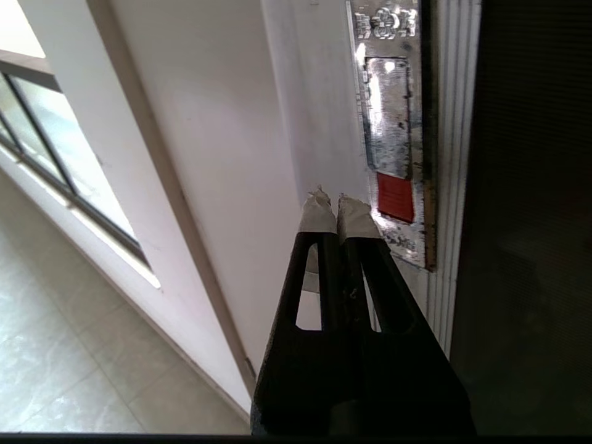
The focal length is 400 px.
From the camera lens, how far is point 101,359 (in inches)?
74.82

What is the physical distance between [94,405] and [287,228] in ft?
5.33

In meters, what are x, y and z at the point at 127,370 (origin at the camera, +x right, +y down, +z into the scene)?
(-0.773, 0.683, 1.822)

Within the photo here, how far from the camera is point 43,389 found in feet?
6.05

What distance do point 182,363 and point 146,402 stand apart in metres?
0.20

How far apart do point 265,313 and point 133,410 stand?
1.16m

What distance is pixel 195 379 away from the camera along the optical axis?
5.588 ft

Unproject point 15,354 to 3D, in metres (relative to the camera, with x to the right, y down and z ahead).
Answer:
(-1.439, 0.678, 2.037)

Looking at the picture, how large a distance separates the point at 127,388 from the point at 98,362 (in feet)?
0.83

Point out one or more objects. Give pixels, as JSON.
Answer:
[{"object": "latch", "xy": [394, 155]}]

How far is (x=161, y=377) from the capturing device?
1750 mm

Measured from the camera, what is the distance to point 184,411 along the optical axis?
161.0 cm

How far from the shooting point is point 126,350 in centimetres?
190.3

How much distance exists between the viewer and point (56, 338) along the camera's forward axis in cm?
204.5

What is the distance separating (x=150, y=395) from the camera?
5.572 ft
